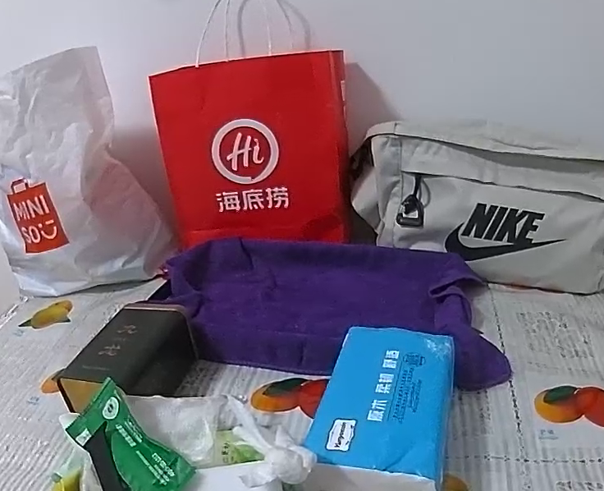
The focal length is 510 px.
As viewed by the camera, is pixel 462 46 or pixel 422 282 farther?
pixel 462 46

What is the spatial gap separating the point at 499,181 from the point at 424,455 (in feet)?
1.244

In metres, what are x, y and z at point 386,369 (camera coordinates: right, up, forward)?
(0.061, -0.089, 0.355)

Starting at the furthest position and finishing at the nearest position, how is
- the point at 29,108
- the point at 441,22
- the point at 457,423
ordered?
1. the point at 441,22
2. the point at 29,108
3. the point at 457,423

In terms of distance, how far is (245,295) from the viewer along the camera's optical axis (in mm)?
597

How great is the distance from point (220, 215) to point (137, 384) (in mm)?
324

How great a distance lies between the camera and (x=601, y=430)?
0.339 m

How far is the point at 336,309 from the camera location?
0.545 metres

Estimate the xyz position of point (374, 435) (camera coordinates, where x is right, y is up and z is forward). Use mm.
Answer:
(45, -117, 295)

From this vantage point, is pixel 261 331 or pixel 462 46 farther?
pixel 462 46

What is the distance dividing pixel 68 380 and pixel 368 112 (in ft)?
1.729

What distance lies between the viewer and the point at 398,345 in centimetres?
38.0

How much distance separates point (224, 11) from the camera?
68.0cm

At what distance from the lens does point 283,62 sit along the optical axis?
585 mm

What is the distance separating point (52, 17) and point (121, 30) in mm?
138

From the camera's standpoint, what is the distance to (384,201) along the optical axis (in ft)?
2.056

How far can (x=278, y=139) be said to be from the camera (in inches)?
24.32

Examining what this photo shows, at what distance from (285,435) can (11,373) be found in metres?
0.397

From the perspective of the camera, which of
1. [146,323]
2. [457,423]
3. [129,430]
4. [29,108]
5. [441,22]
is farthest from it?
[441,22]

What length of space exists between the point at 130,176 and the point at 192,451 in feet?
1.465

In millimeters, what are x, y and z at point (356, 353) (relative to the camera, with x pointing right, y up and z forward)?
(42, -83, 381)

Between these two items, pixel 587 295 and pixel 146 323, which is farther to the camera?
pixel 587 295

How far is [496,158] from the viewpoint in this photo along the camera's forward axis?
0.560 m
